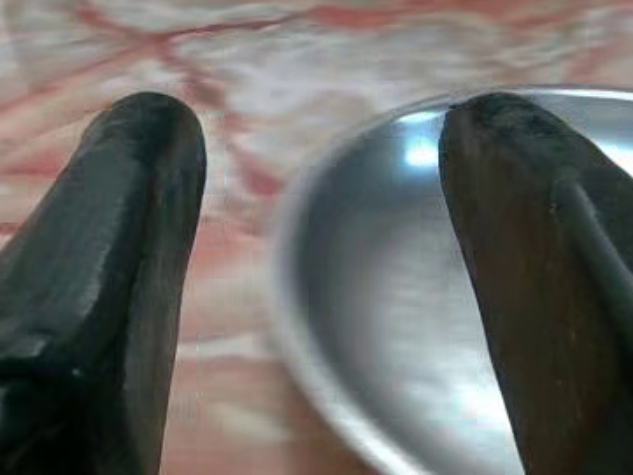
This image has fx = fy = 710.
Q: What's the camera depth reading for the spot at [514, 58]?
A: 376 mm
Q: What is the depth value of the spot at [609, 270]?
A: 61 mm
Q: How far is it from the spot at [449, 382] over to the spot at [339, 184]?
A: 74 mm
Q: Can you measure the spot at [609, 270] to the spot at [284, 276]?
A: 136 mm
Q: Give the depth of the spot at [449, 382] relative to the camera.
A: 179 mm
